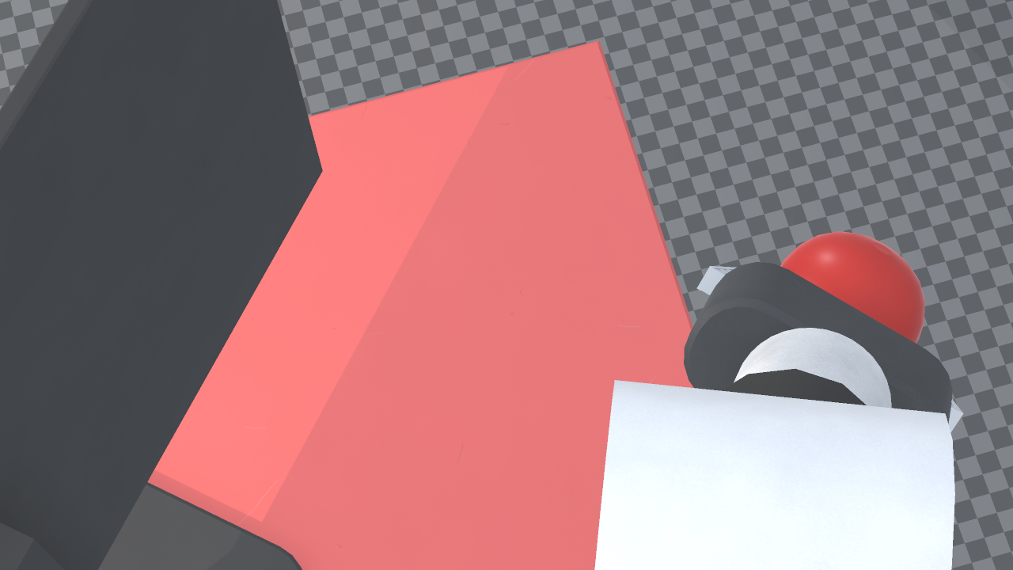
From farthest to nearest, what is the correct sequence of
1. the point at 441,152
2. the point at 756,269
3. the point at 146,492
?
the point at 441,152 → the point at 146,492 → the point at 756,269

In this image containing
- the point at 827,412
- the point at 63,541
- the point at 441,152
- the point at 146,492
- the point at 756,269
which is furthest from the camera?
the point at 441,152

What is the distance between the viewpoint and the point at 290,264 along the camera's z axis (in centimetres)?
119.2

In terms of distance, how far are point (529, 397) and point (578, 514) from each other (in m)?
0.070

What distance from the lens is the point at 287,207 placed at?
1079 millimetres

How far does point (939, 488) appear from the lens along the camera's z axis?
26.61 inches

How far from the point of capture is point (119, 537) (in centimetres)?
113.0

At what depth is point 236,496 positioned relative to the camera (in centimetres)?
114.6

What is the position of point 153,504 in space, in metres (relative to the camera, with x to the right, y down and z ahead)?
(-0.188, 0.117, 1.135)

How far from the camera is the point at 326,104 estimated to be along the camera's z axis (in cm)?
209.4

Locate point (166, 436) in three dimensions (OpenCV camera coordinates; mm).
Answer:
(-168, 75, 1051)

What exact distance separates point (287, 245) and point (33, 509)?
0.313 m

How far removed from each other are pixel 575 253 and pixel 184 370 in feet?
0.842

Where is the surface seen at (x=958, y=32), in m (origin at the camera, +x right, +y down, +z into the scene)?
(0.447, -0.249, 2.104)

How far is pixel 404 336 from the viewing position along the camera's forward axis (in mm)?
1175

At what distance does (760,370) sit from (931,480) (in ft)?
0.458

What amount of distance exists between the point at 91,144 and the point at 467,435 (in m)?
0.396

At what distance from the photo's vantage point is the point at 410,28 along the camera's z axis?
2121 millimetres

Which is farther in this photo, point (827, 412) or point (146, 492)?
point (146, 492)

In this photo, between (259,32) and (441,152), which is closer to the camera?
(259,32)

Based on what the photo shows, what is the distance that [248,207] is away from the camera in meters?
1.019

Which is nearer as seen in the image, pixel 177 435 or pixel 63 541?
pixel 63 541

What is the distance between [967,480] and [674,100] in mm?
462
